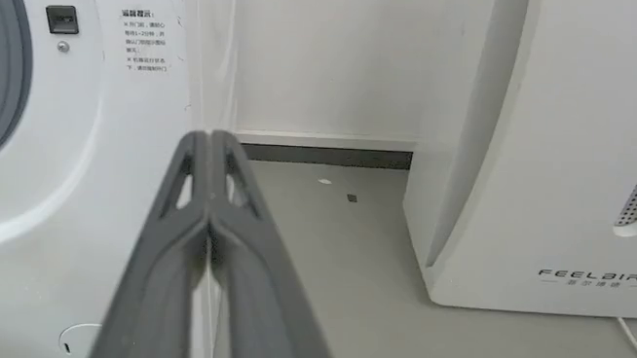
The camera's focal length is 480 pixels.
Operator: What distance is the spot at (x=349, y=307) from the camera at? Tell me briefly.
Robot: Roughly 29.6 inches from the viewpoint.
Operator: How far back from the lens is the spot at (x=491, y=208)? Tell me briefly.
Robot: 24.9 inches or so.
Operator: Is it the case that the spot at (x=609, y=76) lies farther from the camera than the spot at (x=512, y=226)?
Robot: No.
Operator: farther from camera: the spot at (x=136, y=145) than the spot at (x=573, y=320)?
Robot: No.
